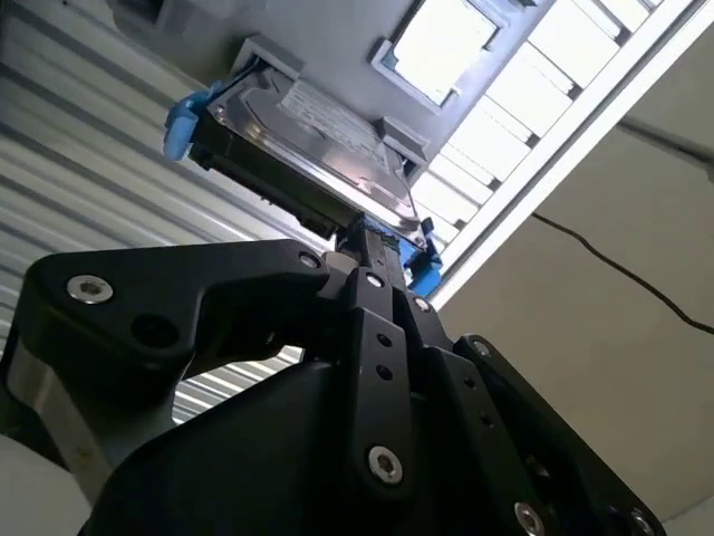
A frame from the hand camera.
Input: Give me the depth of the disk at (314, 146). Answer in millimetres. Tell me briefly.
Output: The distance from the camera to the disk at (314, 146) is 179 millimetres.
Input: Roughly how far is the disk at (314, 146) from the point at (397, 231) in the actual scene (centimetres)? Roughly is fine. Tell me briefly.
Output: Measured in 3D, the distance from the disk at (314, 146) to the point at (397, 231) is 5 centimetres.
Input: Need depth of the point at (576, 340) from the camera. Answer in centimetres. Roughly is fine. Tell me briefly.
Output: Measured from the camera, the point at (576, 340) is 143 centimetres away.
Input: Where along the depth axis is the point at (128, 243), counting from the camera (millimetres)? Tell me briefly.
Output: Relative to the camera, the point at (128, 243) sits at a depth of 353 millimetres.
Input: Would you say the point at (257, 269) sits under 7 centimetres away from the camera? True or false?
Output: False
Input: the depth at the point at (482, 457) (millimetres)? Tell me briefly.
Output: From the viewpoint of this photo, the point at (482, 457) is 74 millimetres away.
